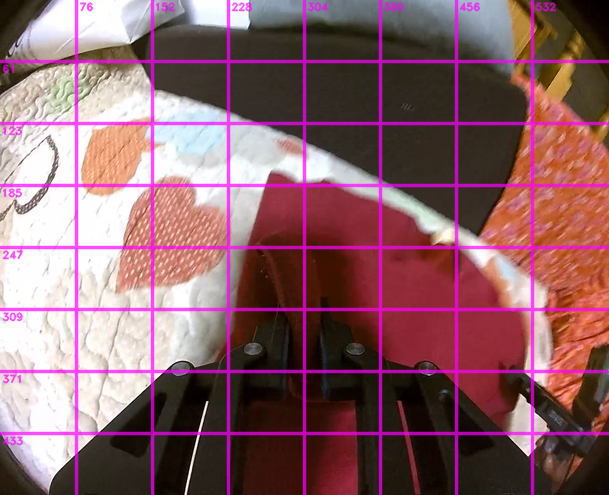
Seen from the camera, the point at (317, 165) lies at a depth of 248 mm.
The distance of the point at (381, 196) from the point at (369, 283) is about 143 mm.
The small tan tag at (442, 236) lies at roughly 224 mm from the camera.
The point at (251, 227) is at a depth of 179 mm.
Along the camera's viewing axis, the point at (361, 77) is 214 mm out.
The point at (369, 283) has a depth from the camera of 162 mm.
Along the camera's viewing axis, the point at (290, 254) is 117 mm out.
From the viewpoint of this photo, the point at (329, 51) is 199 mm away.
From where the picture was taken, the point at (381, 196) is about 265 mm away.
